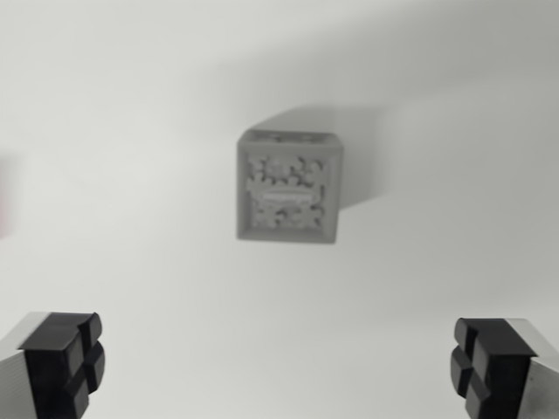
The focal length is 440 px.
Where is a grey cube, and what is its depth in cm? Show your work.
Position in the image: (288, 169)
Opposite edges: (237, 184), (339, 188)
Size in the image = sqrt((339 - 237)^2 + (188 - 184)^2) = 102 px
Actual size ≈ 5.3 cm
Depth = focal length * actual size / size in the image = 440 * 5.3 / 102 = 22.9 cm
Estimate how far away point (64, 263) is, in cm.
30.1
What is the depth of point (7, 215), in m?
0.291
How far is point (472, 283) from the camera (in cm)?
30.3
